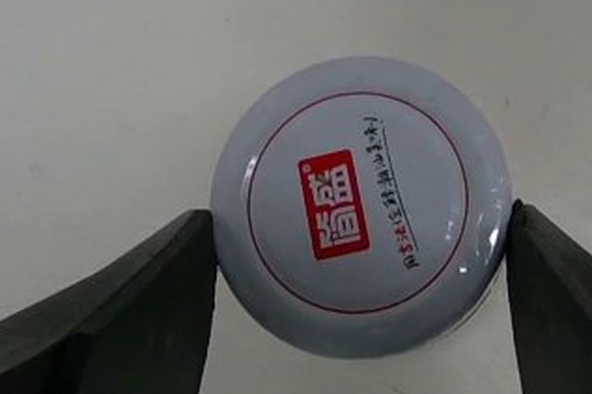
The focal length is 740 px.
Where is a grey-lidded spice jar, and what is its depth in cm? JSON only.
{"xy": [361, 204], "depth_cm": 14.1}
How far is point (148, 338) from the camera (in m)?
0.105
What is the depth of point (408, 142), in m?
0.143
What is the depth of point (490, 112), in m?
0.241
